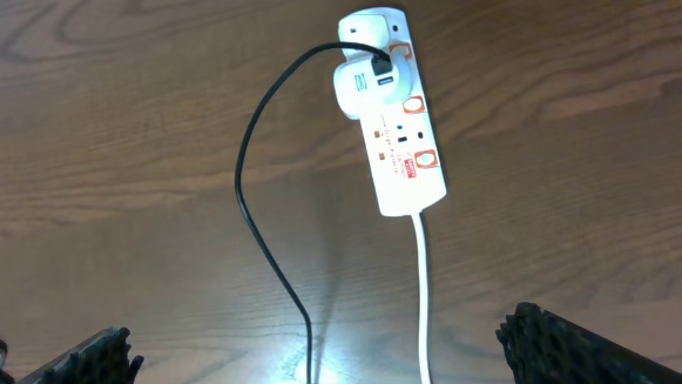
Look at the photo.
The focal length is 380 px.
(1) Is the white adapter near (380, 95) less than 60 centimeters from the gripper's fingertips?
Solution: yes
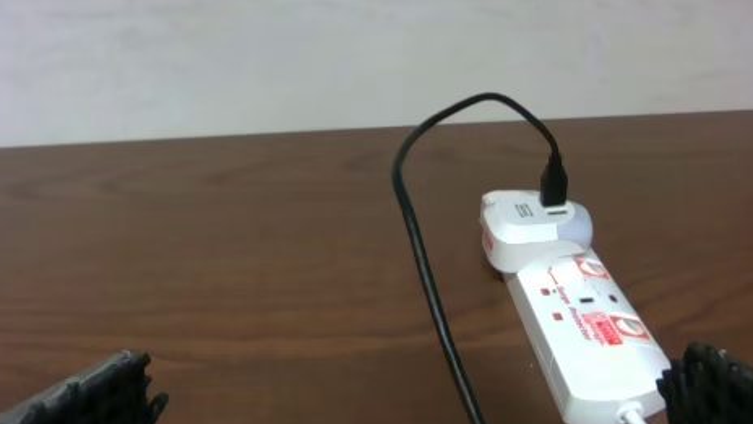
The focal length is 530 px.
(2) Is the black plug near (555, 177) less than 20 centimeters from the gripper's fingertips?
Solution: no
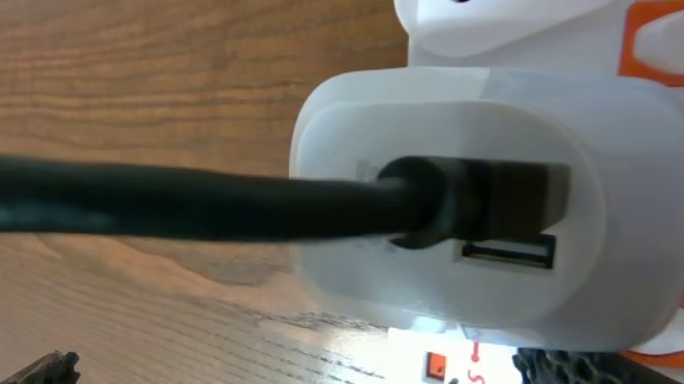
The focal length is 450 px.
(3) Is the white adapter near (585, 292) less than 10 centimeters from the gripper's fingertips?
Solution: yes
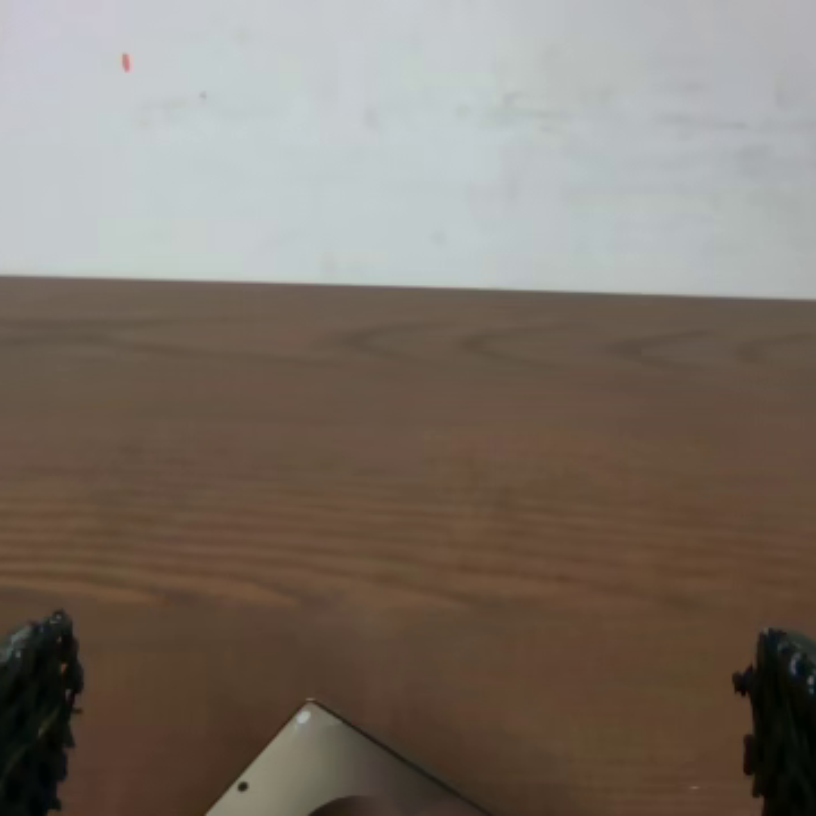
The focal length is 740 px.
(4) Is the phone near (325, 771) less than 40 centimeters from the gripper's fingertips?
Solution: yes
